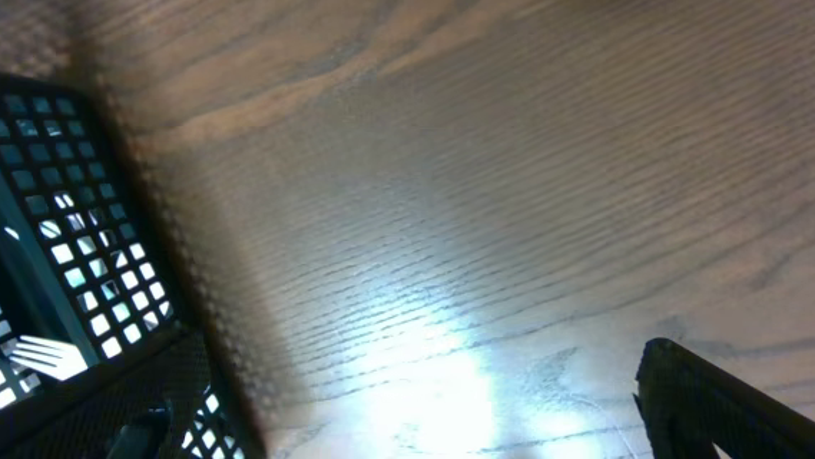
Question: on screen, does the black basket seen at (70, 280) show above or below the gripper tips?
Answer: Above

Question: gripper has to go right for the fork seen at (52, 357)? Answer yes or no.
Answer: No

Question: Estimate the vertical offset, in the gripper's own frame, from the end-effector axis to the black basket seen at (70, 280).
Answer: Down by 0.048 m

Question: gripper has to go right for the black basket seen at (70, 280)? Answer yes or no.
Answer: No

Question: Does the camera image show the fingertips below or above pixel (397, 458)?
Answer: Above

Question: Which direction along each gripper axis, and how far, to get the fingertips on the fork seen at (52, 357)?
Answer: Left by 0.222 m, down by 0.131 m, forward by 0.139 m

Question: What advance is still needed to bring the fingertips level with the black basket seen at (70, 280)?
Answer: 0.100 m

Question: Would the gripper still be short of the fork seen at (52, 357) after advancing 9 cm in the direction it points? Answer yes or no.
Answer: Yes

